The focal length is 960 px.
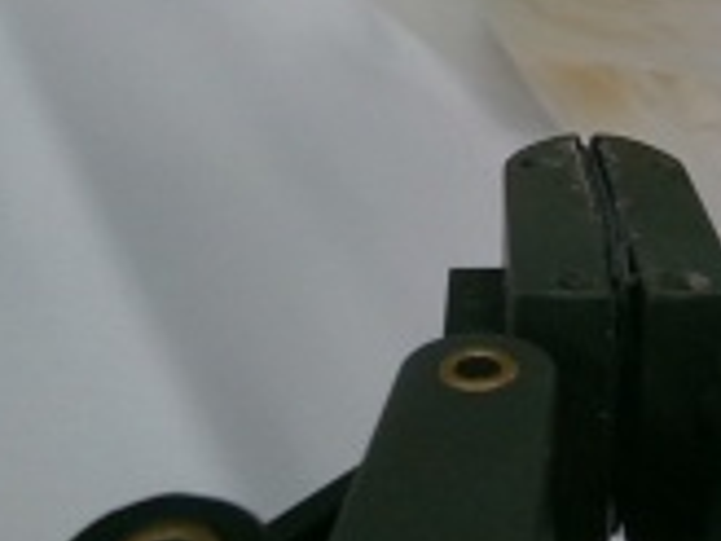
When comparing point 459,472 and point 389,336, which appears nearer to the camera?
point 459,472

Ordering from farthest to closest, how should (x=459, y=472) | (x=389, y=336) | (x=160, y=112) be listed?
(x=160, y=112), (x=389, y=336), (x=459, y=472)

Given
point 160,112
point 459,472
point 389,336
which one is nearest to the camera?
point 459,472

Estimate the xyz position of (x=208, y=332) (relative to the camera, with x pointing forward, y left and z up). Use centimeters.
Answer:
(30.8, 4.4, -1.8)

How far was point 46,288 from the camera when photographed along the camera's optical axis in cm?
32.9

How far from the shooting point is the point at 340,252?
314 mm

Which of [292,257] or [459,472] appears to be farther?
[292,257]

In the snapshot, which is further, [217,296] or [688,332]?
[217,296]

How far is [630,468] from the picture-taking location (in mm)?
81

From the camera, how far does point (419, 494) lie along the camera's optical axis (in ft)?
0.202

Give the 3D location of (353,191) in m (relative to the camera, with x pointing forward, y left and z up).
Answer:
(0.326, 0.001, 0.027)

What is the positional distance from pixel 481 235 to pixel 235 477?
10.3 centimetres

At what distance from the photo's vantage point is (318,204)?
32.6cm

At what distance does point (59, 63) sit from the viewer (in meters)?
0.384

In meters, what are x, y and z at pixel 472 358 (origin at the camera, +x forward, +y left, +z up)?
(0.075, -0.009, -0.007)

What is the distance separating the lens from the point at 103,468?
29.1 cm

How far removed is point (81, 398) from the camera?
30.5 cm

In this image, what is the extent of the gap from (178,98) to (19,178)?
0.196 ft

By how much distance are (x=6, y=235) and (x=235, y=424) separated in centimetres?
11.2

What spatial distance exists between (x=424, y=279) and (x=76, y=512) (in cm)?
11.6

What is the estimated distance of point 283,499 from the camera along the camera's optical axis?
274 millimetres

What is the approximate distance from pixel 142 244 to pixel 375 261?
79 mm

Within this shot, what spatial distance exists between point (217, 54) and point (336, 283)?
0.383 ft
